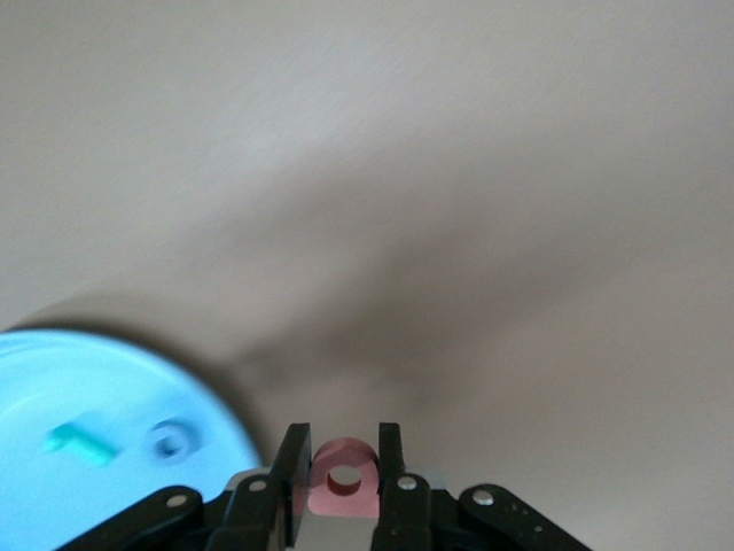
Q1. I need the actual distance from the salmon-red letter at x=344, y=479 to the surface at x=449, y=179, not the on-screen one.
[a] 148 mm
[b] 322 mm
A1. [a]

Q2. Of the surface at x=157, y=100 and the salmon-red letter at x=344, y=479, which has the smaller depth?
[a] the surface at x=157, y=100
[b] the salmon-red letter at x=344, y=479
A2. [b]

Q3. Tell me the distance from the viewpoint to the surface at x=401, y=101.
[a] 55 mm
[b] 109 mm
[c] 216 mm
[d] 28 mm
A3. [c]

